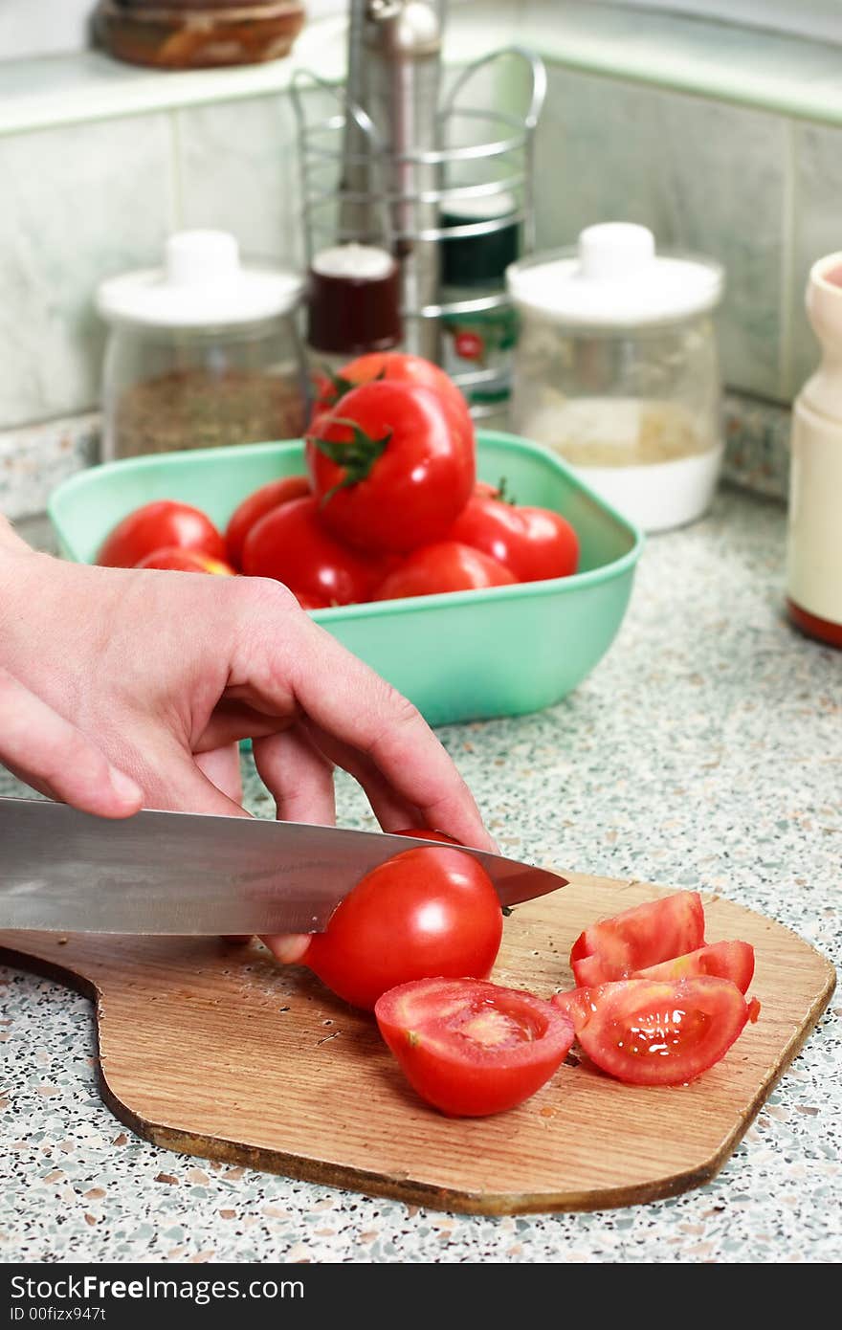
Question: Need the bigger of the whole tomato at (409,924) and the jar with white contents at (624,368).
Answer: Going with the jar with white contents.

Question: Before I do anything, I need to know how wide the jar with white contents at (624,368) is. Give it in m.
Answer: Best guess: 0.103 m.

Question: Edge to edge, how wide is the metal utensil holder in m?
Answer: Around 0.124 m across.

Question: Please estimate the real-world length of the metal utensil holder, taking its longest visible dimension. Give it in m.
Answer: Approximately 0.185 m.

Question: Depth check: which is nearer the camera, the whole tomato at (409,924) or the white jar lid at (614,280)?
Answer: The closer one is the whole tomato.

